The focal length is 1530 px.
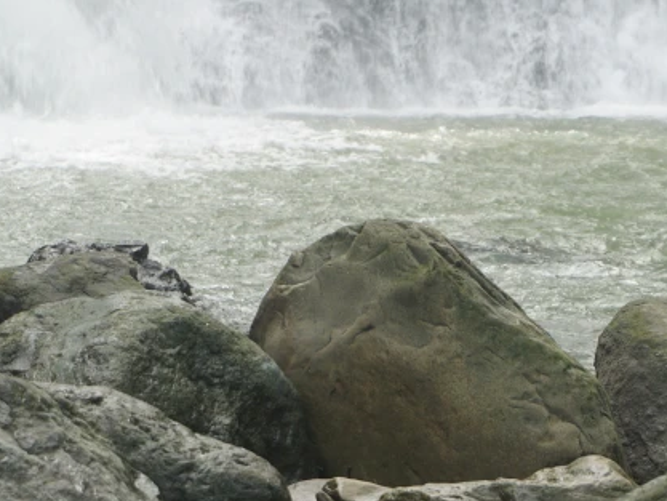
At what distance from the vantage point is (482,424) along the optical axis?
5214 millimetres

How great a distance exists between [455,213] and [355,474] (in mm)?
5580

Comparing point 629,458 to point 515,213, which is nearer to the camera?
point 629,458

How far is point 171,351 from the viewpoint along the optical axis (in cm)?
507

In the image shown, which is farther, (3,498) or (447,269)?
(447,269)

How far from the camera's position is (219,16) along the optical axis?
19.3m

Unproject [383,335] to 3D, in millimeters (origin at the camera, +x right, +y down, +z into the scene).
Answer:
(180, 307, 5534)

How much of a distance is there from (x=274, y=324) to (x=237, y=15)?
13.9 meters

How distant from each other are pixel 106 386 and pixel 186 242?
5561 millimetres

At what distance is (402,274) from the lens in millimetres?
5636

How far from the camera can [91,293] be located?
665 centimetres

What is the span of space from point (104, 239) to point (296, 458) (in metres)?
4.80

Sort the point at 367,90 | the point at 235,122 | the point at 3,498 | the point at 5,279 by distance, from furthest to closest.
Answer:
the point at 367,90 > the point at 235,122 > the point at 5,279 > the point at 3,498

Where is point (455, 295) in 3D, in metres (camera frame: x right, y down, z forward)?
(0.44, 0.16, 5.52)

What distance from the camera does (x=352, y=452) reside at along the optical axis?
5474 millimetres

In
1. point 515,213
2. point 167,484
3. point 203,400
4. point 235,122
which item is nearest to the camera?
point 167,484

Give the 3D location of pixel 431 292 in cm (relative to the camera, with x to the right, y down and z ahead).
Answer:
(35, 15, 555)

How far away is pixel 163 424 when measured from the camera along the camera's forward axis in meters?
4.29

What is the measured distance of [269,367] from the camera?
533cm

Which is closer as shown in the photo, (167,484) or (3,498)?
(3,498)

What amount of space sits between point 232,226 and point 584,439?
577 cm

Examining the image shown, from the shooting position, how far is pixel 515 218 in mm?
10766

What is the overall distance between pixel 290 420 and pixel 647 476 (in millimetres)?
1256
